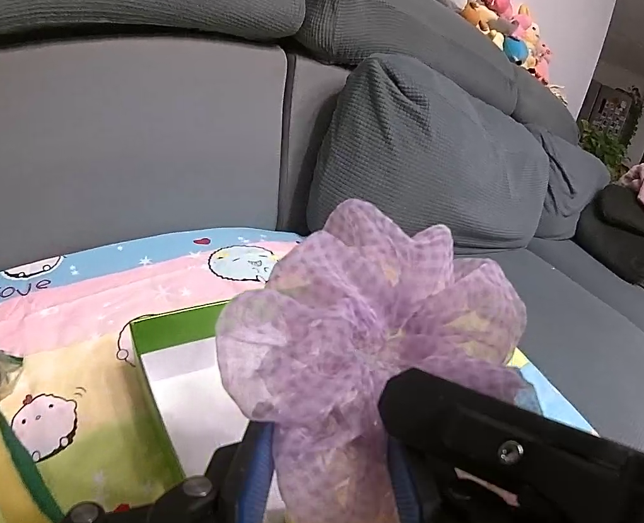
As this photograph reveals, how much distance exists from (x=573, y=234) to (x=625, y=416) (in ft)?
3.34

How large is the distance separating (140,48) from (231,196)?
0.29 metres

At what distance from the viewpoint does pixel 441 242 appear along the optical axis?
0.12m

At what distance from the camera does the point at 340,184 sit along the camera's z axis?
583 mm

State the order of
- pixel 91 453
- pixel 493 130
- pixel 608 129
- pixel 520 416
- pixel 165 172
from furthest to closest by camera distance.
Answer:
1. pixel 608 129
2. pixel 493 130
3. pixel 165 172
4. pixel 91 453
5. pixel 520 416

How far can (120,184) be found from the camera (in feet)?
1.62

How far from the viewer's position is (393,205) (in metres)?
0.58

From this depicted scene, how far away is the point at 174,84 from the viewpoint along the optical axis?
0.50 meters

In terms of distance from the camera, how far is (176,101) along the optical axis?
0.51 metres

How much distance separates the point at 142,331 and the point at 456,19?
90.5 cm

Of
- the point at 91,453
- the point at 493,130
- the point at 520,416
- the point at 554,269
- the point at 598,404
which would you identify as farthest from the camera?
the point at 554,269

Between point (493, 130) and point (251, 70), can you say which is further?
point (493, 130)

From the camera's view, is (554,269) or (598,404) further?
(554,269)

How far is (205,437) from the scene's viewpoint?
10.05 inches

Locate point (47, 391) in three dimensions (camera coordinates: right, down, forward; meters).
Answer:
(-0.240, 0.102, 0.259)

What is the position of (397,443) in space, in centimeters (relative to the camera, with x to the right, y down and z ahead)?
(1.9, 4.5, 8.8)

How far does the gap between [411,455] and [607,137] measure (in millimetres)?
2211

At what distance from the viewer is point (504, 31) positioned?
0.98 meters

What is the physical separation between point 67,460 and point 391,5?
800 millimetres

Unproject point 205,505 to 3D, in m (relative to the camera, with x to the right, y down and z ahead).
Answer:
(-0.024, 0.048, 0.065)

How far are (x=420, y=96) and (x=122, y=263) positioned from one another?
1.573ft

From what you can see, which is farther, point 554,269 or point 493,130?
point 554,269

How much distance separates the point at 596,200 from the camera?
1.18 m
